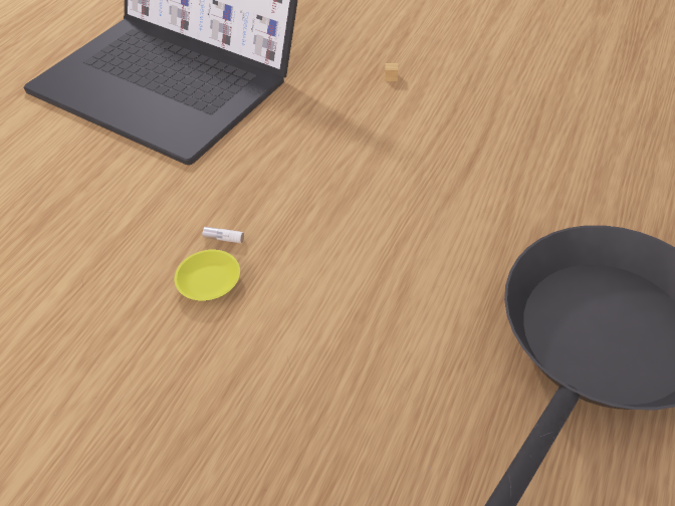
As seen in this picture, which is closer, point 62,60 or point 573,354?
point 573,354

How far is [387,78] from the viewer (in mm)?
1064

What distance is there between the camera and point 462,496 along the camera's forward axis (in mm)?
643

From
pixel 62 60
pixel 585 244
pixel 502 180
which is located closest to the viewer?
pixel 585 244

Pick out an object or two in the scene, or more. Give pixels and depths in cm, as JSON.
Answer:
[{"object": "battery", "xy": [223, 235], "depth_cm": 85.6}, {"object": "pan", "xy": [612, 330], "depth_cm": 74.9}, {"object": "laptop", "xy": [176, 71], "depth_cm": 108.6}, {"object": "bowl", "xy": [207, 275], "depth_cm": 82.6}]

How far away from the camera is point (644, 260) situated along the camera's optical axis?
0.79 m

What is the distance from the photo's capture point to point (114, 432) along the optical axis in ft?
2.31

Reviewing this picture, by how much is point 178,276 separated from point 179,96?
35.0 centimetres

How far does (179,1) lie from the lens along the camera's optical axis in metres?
1.12

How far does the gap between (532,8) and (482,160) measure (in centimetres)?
41.3

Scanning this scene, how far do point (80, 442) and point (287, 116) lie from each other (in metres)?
0.54

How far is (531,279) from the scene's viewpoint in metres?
0.79

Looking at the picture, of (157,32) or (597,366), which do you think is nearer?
(597,366)

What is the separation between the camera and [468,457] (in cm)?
66.8

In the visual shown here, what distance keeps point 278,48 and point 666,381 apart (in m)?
0.71

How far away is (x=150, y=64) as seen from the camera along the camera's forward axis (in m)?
1.10

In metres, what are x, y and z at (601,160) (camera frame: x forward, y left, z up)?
(0.932, -0.365, 0.129)

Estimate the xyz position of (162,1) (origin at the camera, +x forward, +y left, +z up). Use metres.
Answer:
(1.139, 0.288, 0.414)
